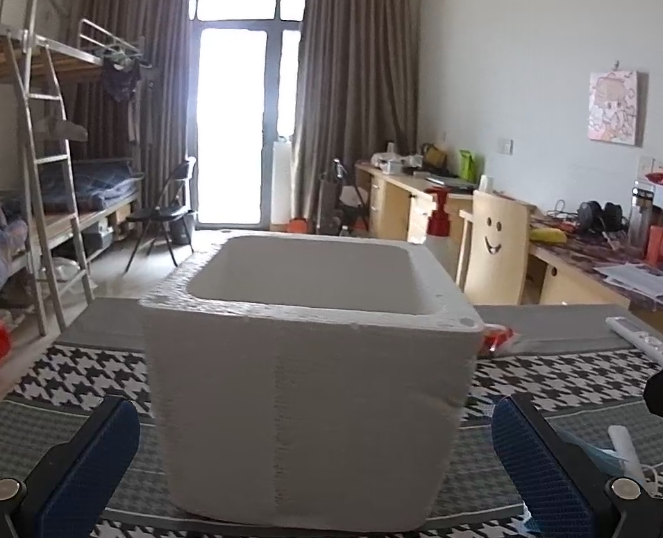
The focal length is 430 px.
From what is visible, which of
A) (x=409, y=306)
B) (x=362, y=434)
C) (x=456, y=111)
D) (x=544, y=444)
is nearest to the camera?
(x=544, y=444)

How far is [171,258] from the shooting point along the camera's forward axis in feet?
10.084

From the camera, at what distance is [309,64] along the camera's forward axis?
352.1cm

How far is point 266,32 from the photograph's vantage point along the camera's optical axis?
3547 millimetres

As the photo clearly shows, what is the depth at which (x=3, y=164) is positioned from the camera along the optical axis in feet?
8.402

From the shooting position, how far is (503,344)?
1.653 feet

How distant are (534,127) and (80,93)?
12.238 feet

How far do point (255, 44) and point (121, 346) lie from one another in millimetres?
3846

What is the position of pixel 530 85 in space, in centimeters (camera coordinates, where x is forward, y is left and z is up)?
(195.3, -106.7, 97.5)

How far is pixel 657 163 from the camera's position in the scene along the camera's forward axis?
1176mm

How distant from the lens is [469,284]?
60.43 inches

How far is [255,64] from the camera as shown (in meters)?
3.637

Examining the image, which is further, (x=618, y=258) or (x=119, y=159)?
(x=119, y=159)

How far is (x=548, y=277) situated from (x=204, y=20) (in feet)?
12.363

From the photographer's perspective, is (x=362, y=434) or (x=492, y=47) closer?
(x=362, y=434)

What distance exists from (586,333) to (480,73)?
245.1cm

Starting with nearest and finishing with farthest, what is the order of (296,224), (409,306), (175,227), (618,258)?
(409,306)
(618,258)
(175,227)
(296,224)

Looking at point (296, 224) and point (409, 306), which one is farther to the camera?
point (296, 224)

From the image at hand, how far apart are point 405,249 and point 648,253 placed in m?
1.205

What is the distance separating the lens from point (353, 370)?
8.19 inches

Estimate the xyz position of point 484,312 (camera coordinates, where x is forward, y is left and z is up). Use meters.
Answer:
(0.640, -0.241, -0.067)

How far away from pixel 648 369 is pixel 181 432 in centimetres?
58.7

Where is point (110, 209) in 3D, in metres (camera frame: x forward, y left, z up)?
(2.846, 1.626, 0.444)
